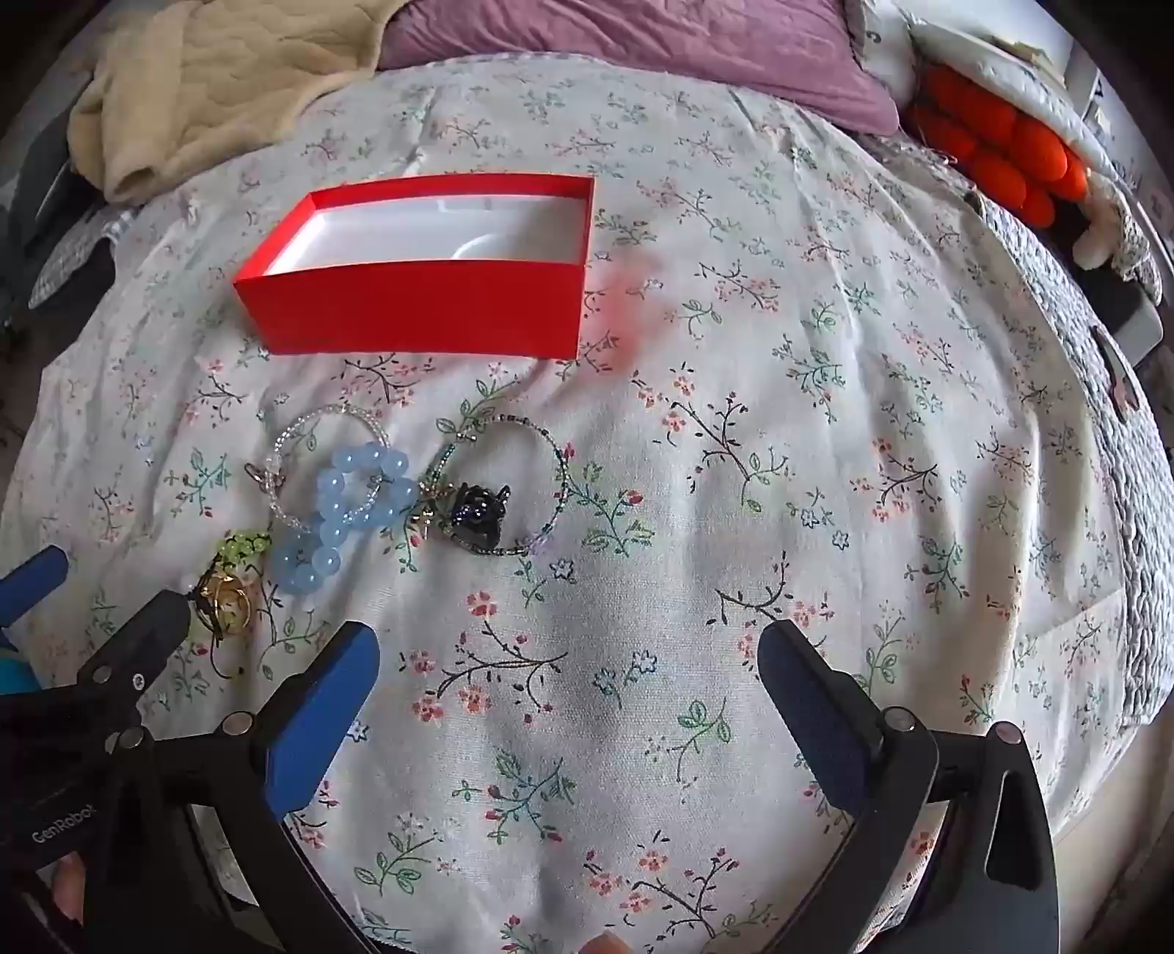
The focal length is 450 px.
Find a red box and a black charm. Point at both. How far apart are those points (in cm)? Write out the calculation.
Red box: at (312, 286), depth: about 16.8 cm
Black charm: at (475, 518), depth: about 17.2 cm
Gap in the image plane: about 13.5 cm
Depth gap = 17.2 - 16.8 = 0.4 cm
Straight-line distance = sqrt(gap in the image plane^2 + depth gap^2) = sqrt(13.5^2 + 0.4^2) = 13.5 cm
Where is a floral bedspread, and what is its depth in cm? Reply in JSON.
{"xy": [817, 409], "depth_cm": 20.5}
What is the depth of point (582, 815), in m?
0.129
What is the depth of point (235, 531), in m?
0.169
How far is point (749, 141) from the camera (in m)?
0.308
